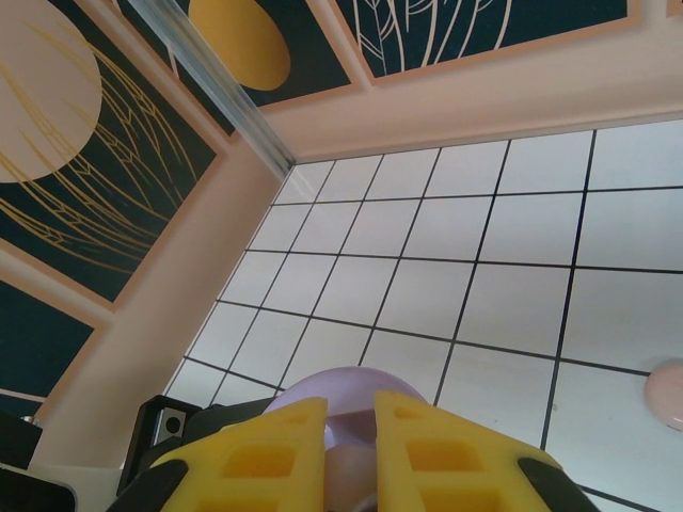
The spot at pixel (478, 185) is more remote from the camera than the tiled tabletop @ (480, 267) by 7.3 centimetres.
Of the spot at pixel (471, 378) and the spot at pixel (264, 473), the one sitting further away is the spot at pixel (471, 378).
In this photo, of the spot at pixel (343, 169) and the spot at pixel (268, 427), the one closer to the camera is the spot at pixel (268, 427).
